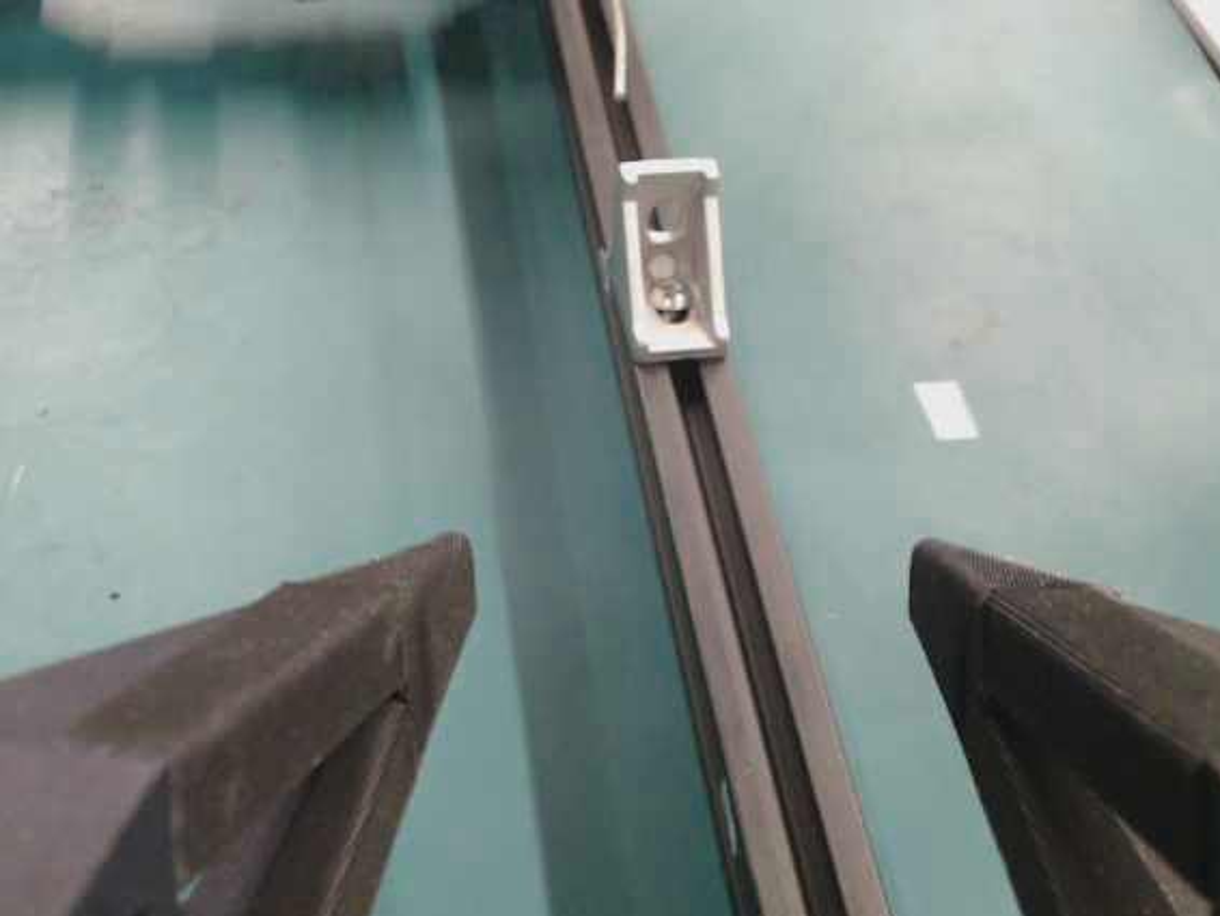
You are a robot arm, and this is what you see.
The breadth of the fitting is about 1.9 centimetres.
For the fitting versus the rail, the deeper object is the fitting.
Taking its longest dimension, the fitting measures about 3.8 centimetres.
